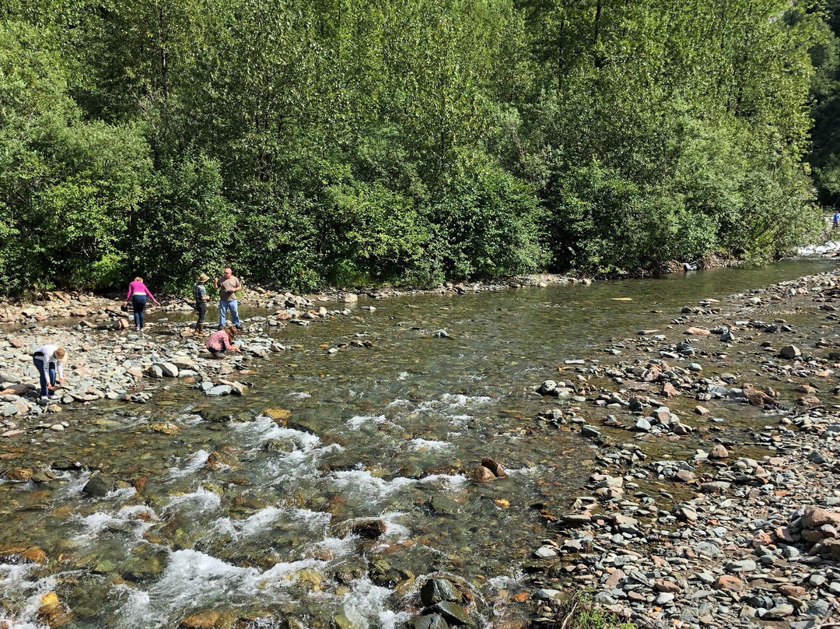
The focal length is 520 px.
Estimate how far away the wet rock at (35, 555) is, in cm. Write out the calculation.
Endpoints: (20, 554), (46, 558)
Actual size ≈ 37.3 cm
Apparent size = √((46 − 20)² + (558 − 554)²) = 26 px
Distance = focal length × actual size / apparent size = 520 × 37.3 / 26 = 746.0 cm
